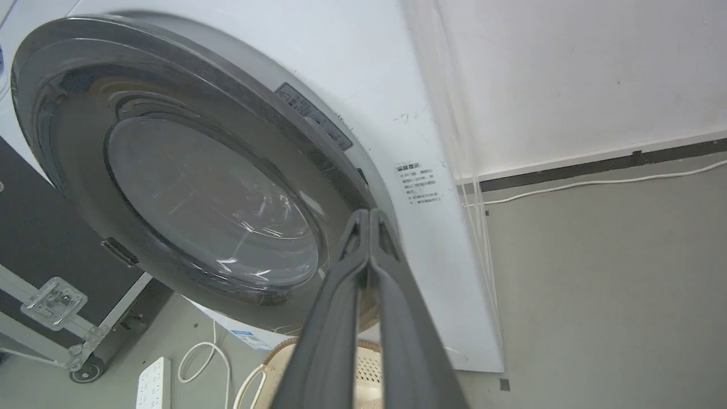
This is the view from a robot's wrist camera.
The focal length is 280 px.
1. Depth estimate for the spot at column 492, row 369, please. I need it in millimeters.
486 millimeters.
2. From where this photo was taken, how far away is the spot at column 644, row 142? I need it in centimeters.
Roughly 66.5 centimeters.
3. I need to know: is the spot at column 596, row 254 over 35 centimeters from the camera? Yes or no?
yes
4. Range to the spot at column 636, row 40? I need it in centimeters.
That's 54.5 centimeters.
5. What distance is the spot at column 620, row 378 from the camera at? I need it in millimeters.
Depth: 433 millimeters.
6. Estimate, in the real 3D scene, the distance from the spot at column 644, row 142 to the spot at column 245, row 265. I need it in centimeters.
Just about 95.9 centimeters.
